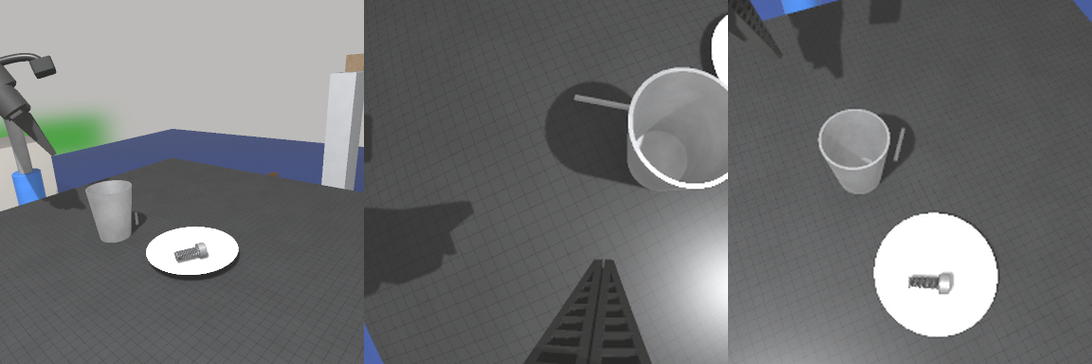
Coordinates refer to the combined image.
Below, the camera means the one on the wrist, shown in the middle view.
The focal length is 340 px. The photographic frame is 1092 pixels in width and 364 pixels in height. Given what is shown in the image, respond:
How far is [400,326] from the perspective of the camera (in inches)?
12.13

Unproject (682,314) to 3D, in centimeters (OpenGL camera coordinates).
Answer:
(12.0, -12.5, -28.3)

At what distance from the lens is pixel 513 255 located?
30.8cm

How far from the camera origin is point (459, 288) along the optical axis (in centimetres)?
30.9

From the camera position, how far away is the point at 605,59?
331mm

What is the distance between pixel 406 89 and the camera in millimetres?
348

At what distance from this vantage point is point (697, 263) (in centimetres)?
28.9

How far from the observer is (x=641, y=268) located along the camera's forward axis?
29.4 centimetres

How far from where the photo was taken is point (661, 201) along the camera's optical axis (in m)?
0.302

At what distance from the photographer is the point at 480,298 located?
305 mm
